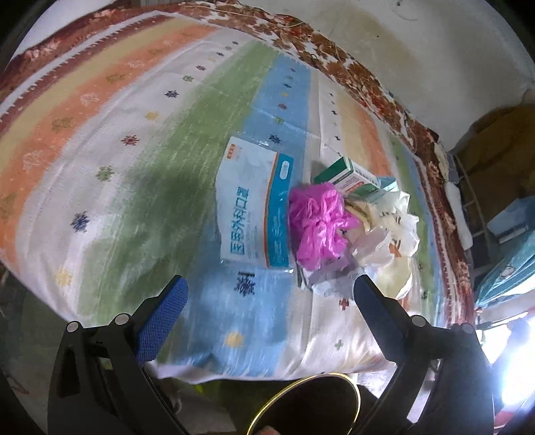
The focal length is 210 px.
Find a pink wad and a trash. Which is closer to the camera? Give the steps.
Pink wad: pixel (318, 213), depth ~ 22.8 cm
Trash: pixel (253, 177), depth ~ 27.1 cm
Compare the depths: 22.8 < 27.1
Closer to the camera: pink wad
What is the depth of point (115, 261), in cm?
15.4
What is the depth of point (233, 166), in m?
0.26
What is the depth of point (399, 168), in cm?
59.5
